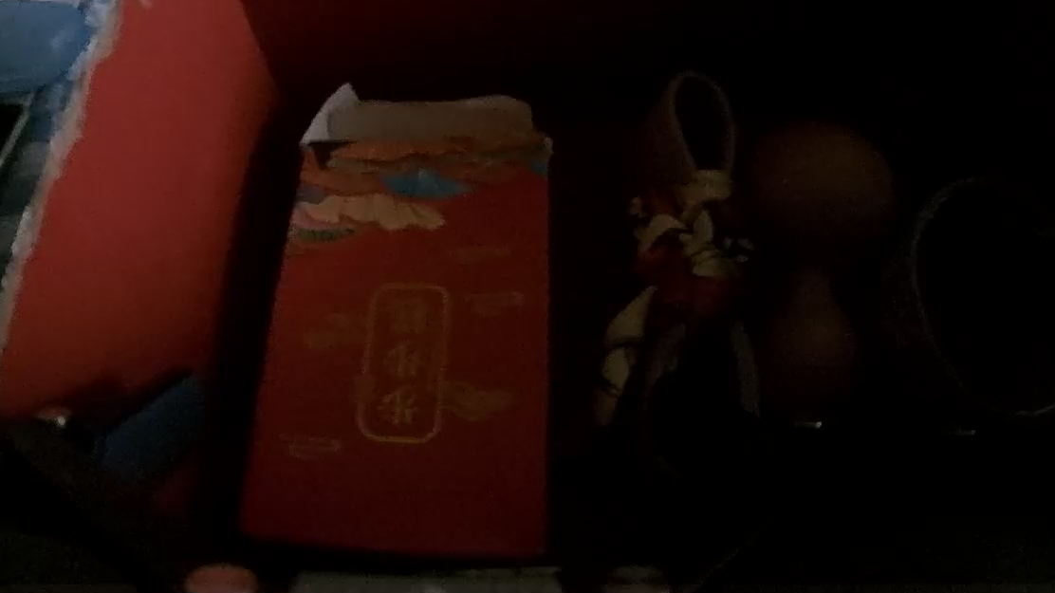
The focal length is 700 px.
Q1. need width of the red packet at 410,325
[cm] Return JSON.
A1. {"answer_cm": 7.9}

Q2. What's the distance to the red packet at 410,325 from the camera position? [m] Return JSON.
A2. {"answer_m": 0.193}

